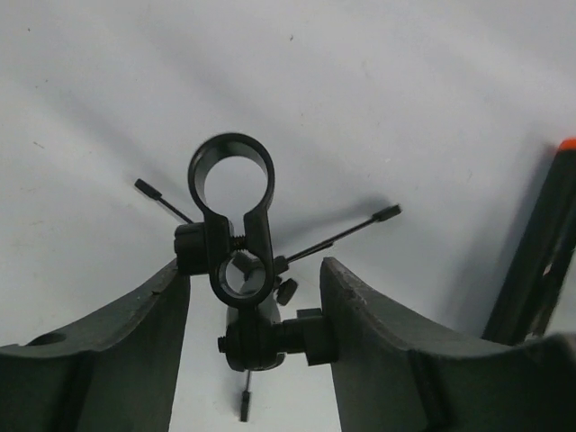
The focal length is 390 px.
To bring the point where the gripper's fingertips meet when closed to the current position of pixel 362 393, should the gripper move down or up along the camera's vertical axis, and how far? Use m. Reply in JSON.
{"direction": "down", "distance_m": 0.021}

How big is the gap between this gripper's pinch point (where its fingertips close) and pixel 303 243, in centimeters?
17.9

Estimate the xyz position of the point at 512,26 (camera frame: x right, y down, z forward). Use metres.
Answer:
(0.187, -0.159, 0.336)

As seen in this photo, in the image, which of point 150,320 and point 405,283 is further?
point 405,283

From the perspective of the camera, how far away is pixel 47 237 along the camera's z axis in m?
0.313

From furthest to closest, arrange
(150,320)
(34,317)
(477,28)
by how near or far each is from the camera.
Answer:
(477,28) > (34,317) > (150,320)

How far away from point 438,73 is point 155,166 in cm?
25.0

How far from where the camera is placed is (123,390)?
7.0 cm

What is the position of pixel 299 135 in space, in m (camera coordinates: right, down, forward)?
(0.009, -0.067, 0.326)

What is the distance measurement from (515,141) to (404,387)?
334 mm

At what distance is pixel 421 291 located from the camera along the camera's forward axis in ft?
1.085

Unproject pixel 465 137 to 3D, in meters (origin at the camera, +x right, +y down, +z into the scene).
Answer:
(0.148, -0.066, 0.334)

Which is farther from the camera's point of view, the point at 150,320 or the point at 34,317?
the point at 34,317

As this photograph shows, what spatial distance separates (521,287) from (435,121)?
0.482 ft

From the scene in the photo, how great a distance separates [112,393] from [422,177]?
30.9cm

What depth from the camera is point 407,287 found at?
33.0 cm

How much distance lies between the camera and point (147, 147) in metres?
0.319

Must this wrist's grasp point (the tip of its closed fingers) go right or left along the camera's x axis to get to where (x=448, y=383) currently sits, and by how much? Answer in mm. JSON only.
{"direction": "right", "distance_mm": 33}

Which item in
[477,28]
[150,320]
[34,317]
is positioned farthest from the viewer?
[477,28]

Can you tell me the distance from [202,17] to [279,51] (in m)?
0.072

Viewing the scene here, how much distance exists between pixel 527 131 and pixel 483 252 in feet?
0.353

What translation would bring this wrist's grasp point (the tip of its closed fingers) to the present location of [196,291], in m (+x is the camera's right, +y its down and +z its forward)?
(-0.065, 0.044, 0.172)

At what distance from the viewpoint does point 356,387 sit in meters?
0.090

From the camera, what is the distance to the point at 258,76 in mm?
324

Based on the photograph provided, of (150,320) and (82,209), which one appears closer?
(150,320)

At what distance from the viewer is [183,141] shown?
1.051 ft

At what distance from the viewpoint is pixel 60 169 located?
12.38 inches
